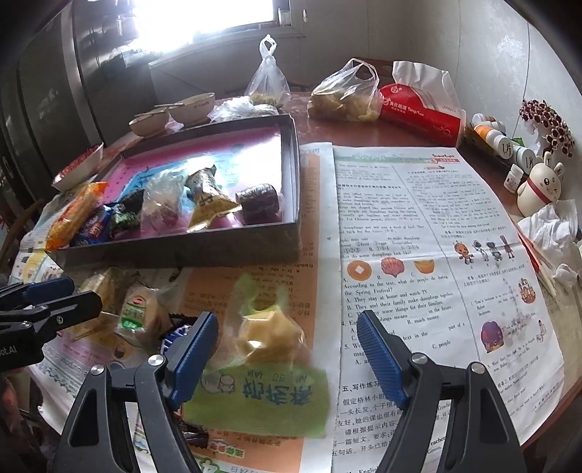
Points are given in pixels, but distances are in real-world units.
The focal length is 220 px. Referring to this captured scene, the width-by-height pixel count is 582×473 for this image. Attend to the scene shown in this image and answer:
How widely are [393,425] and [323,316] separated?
0.281 feet

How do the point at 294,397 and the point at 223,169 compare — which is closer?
the point at 294,397

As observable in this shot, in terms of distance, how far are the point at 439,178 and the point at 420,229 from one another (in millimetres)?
109

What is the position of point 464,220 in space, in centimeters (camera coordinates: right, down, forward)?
(19.0, -3.7, 18.4)

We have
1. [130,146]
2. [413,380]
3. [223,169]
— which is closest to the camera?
[413,380]

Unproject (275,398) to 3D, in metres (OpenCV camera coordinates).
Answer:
(-0.007, 0.076, 0.100)

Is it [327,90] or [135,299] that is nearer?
[135,299]

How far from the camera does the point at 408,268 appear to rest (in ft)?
0.512

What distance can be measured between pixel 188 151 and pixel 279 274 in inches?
9.91

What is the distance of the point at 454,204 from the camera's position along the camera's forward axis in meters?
0.198

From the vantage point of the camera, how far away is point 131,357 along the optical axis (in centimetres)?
12.1

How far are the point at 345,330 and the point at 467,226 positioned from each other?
0.582 ft

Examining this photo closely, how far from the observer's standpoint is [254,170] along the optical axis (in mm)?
229

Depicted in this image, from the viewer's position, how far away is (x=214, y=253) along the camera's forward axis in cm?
15.3

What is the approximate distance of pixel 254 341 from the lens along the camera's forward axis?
0.102 meters

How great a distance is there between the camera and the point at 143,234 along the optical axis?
0.559ft

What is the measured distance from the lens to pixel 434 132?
29.3 centimetres

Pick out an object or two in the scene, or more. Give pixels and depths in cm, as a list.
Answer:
- newspaper [418,225]: 18.4 cm
